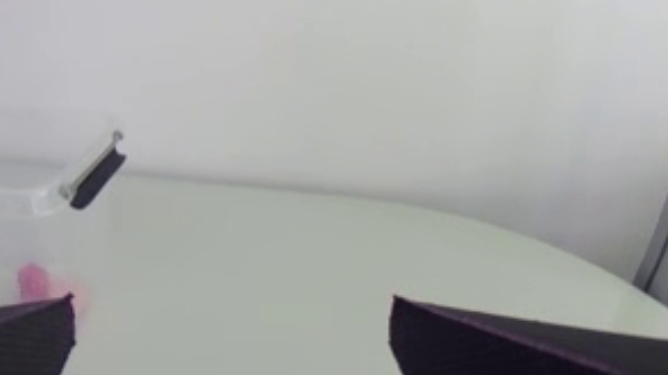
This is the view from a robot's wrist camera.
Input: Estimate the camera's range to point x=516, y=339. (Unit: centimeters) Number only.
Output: 6.8
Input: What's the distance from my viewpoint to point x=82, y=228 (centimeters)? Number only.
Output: 39.3
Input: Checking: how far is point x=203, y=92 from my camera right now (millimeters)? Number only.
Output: 719
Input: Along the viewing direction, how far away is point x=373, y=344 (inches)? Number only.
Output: 19.0
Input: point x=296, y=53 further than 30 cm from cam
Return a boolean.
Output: true
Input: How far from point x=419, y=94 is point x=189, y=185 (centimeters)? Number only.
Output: 36.4
